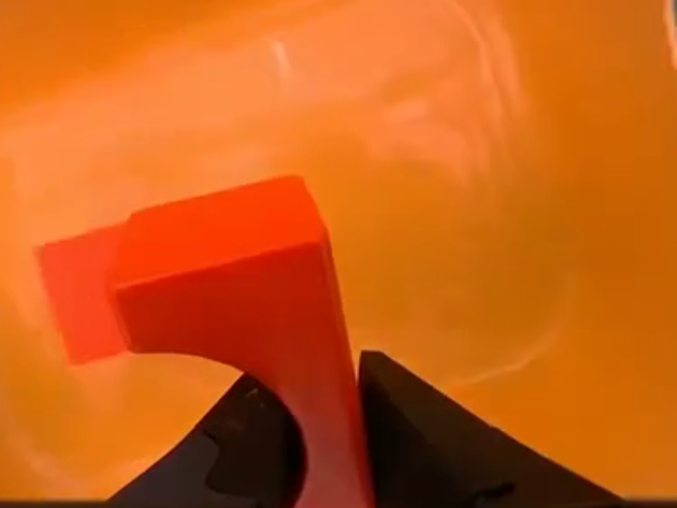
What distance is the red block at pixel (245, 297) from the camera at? About 74mm from the camera.
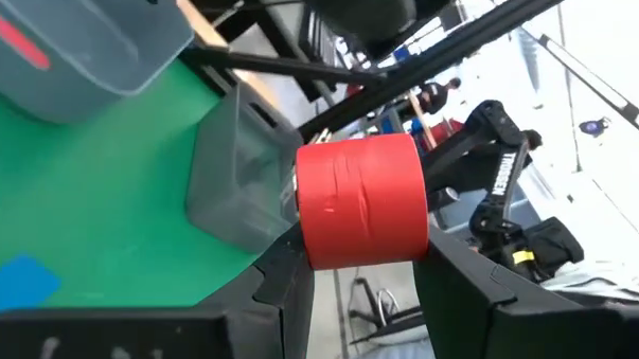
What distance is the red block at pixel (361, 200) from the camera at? About 82mm from the camera.
